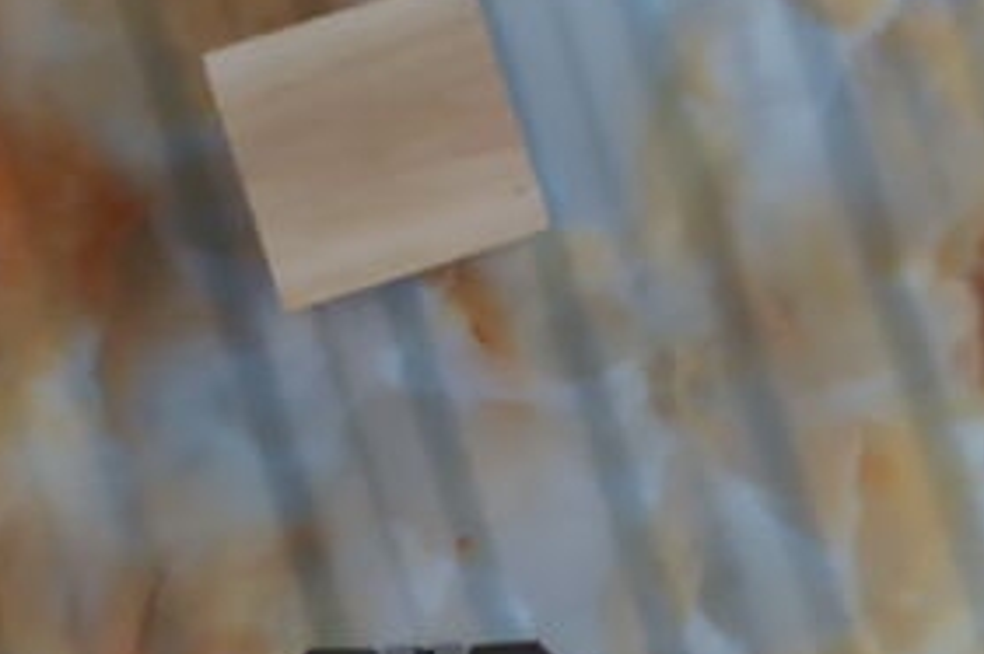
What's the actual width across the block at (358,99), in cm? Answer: 5.8 cm
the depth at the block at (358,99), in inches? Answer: 13.3 in
